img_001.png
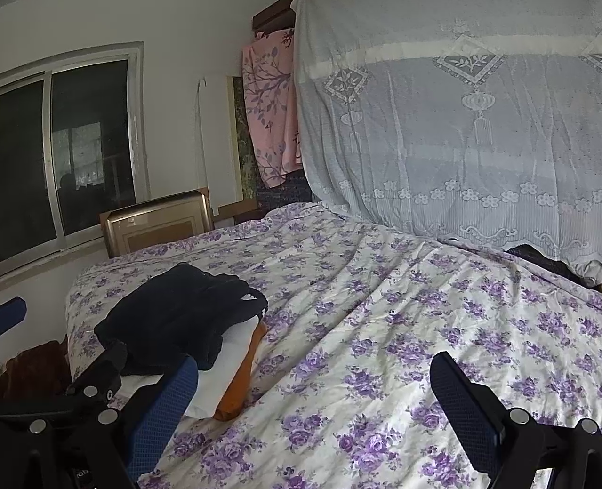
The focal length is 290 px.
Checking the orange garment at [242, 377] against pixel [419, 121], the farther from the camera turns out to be pixel [419, 121].
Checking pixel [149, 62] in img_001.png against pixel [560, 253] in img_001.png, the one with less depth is pixel [560, 253] in img_001.png.
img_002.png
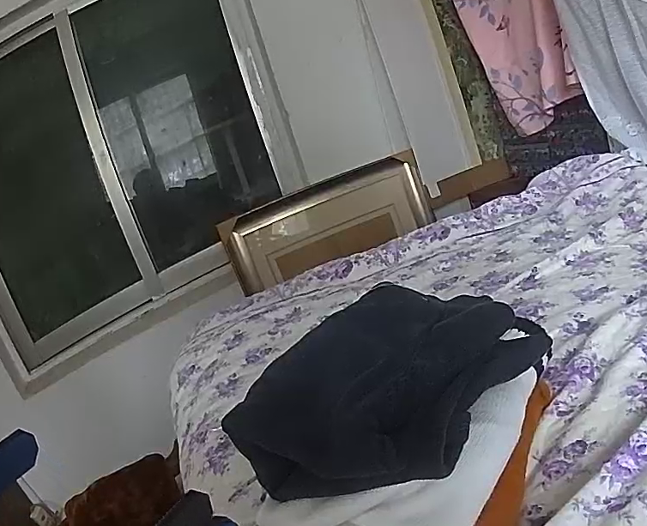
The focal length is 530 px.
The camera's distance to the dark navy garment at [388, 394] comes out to 31.6 cm.
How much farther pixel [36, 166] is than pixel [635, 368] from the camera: 122.3 cm.
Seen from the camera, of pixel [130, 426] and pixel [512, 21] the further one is pixel [130, 426].
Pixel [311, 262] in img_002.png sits 175.2 cm from the camera.
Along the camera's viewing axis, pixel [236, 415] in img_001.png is 31.2 cm out.
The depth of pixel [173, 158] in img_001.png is 158.7 cm.
